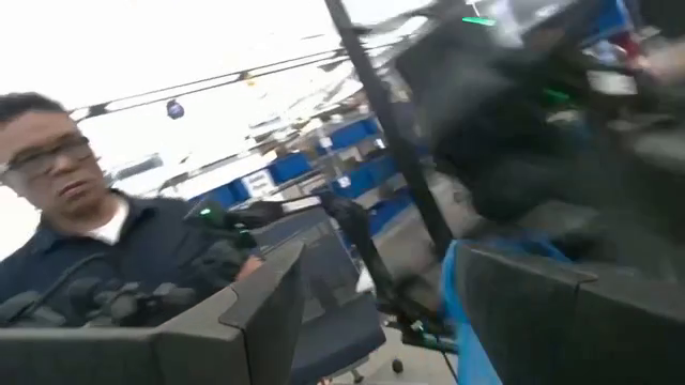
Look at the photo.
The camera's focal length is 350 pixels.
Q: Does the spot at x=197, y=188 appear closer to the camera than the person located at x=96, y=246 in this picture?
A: No.
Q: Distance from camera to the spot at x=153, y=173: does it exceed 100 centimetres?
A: Yes.
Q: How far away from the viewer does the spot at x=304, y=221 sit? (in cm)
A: 190.8 centimetres.
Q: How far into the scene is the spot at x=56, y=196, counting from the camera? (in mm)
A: 601 millimetres.
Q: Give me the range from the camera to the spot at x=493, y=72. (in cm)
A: 16.5 centimetres.
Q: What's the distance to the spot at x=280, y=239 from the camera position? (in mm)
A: 1933 millimetres.
